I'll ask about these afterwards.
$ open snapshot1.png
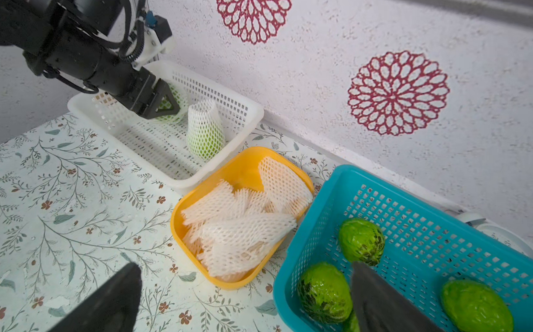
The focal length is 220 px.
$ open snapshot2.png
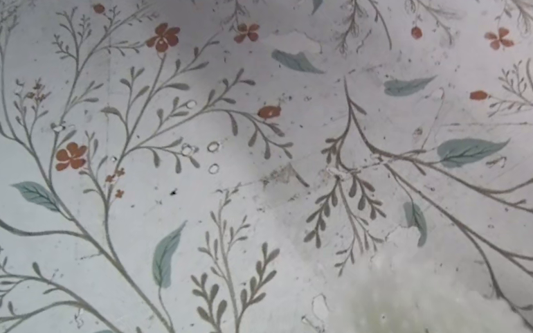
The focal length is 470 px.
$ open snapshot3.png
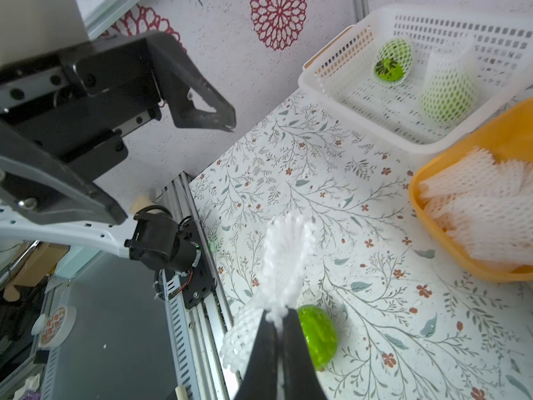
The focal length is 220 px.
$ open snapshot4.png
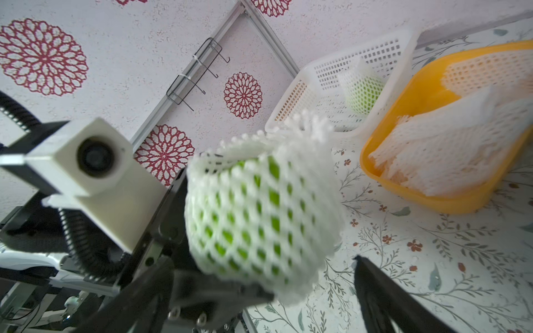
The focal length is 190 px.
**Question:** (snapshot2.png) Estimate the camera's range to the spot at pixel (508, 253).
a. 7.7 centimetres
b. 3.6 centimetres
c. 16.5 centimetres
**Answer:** c

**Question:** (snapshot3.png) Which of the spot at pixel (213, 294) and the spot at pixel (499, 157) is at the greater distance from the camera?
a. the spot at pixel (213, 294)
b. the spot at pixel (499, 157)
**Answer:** a

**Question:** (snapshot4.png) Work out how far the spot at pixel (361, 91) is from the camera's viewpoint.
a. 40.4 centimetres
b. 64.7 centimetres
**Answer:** a

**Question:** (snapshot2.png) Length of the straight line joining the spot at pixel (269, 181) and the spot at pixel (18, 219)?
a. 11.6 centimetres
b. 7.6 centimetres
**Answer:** a

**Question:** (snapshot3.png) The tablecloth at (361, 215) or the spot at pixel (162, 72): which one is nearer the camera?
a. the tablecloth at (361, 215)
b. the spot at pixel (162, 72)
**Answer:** b

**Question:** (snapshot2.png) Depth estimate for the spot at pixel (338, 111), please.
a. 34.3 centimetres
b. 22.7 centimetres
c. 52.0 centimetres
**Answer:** b

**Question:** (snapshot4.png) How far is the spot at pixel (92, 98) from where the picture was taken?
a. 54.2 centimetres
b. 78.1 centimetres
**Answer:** a

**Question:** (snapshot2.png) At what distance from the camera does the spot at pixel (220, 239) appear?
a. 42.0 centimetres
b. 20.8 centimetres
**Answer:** b

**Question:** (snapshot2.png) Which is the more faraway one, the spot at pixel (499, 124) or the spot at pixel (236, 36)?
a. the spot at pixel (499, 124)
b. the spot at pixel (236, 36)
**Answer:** b

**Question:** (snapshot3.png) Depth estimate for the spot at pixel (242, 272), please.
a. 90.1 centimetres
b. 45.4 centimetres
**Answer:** b

